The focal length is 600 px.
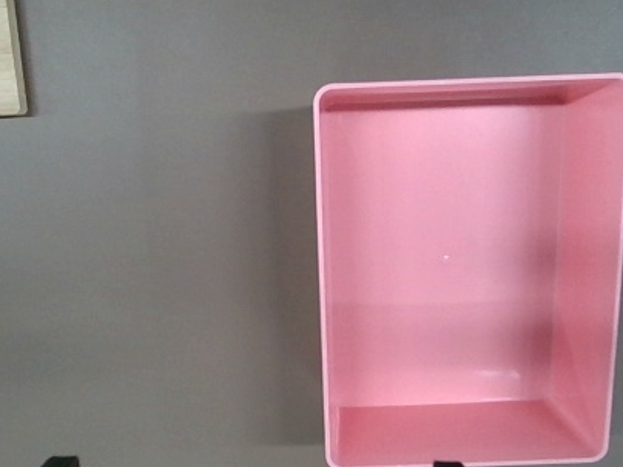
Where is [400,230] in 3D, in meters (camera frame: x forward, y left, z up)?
(0.567, -0.084, 0.003)

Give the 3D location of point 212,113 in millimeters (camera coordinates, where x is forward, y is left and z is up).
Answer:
(548, 91, 110)

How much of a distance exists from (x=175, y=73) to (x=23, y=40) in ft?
0.454

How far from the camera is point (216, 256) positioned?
57.1 cm

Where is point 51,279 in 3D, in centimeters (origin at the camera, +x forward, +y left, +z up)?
(57.4, 25.3, -4.5)

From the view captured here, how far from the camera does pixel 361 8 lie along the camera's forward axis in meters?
0.533

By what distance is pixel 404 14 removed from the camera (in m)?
0.535

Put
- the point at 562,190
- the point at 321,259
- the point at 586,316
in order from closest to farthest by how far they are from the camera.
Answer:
the point at 321,259 < the point at 586,316 < the point at 562,190

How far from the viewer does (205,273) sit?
0.574m

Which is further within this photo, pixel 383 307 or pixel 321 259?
pixel 383 307

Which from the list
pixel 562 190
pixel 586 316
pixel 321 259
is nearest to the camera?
pixel 321 259

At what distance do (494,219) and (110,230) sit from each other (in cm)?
36.4

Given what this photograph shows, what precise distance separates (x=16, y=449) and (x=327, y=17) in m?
0.531

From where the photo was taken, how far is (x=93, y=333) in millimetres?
584

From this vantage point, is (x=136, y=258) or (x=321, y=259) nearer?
(x=321, y=259)

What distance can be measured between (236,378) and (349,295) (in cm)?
14.1

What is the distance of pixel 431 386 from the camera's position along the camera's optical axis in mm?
594

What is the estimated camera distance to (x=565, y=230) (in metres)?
0.562

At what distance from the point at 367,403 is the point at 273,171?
24.9cm

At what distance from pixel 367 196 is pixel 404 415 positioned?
216mm

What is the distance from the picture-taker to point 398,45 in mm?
539

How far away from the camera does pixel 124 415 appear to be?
0.600 meters

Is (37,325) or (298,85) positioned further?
(37,325)
